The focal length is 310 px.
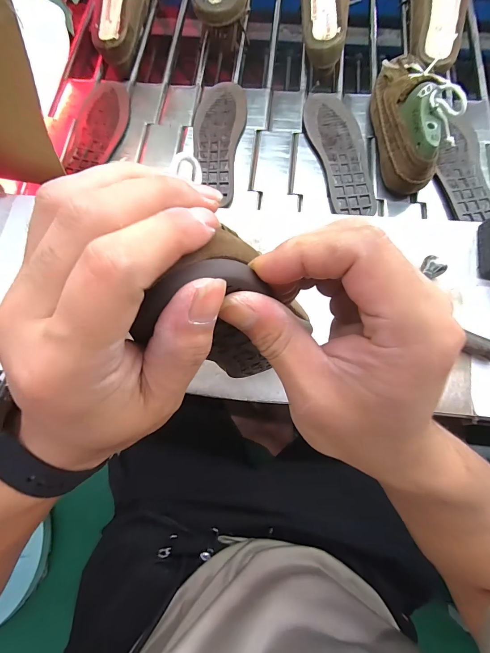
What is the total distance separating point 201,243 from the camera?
0.115m

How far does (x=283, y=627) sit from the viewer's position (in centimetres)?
25.5

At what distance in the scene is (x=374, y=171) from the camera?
0.511 metres

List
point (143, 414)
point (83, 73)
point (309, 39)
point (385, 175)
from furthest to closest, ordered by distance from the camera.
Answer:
point (83, 73) > point (309, 39) > point (385, 175) > point (143, 414)

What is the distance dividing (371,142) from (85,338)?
23.64 inches

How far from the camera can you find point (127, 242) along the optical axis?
0.097 m

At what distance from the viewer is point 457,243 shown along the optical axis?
421 mm

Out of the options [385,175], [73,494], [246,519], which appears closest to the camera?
[246,519]

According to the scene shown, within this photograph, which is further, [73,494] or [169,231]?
[73,494]

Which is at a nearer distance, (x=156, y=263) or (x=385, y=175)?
(x=156, y=263)

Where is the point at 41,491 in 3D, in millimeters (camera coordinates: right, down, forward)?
(-101, 82, 156)

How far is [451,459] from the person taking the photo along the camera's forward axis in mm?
179

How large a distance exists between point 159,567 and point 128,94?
0.717 metres

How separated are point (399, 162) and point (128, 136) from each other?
0.443m

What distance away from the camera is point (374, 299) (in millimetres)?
115

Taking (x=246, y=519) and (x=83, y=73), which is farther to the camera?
(x=83, y=73)

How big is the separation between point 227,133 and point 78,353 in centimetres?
55.0

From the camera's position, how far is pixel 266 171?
20.40 inches

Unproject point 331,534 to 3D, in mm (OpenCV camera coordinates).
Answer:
(108, 261, 392)

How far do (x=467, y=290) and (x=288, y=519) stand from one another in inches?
14.74

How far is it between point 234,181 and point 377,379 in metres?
0.471

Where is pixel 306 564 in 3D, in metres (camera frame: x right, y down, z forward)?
(0.070, 0.270, 0.355)

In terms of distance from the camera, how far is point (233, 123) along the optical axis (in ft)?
1.762
